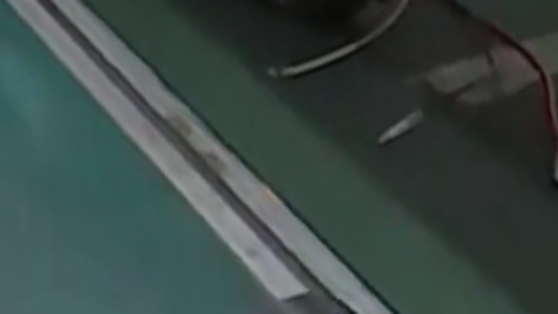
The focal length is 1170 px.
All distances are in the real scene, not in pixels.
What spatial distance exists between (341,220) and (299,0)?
0.248m

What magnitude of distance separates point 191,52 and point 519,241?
31.6 centimetres

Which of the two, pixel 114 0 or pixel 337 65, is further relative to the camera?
pixel 114 0

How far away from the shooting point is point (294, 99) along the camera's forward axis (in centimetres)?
76.4

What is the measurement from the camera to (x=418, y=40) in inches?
33.23

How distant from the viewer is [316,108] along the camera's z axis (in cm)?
75.8

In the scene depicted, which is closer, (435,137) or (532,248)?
(532,248)

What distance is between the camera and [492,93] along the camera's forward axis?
77.0 cm

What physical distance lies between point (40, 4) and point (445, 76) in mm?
300

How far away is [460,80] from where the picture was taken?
78.4 centimetres

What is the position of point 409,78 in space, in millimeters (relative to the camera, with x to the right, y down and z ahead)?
(88, -53, 792)

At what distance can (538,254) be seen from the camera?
627 millimetres

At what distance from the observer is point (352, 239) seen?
606mm

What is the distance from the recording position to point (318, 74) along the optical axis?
78.5 centimetres

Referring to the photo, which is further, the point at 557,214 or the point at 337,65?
the point at 337,65

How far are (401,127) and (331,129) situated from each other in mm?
46

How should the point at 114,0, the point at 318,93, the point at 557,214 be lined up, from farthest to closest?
the point at 114,0 > the point at 318,93 > the point at 557,214

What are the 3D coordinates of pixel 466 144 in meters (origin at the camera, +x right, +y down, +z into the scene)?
(0.112, -0.008, 0.709)

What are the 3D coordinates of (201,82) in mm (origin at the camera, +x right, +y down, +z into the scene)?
(-55, -53, 829)

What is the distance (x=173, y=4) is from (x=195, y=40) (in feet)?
0.159

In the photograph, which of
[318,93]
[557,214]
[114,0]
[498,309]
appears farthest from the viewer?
[114,0]

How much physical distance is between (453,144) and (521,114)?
0.212 ft

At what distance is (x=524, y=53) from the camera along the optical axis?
2.707ft
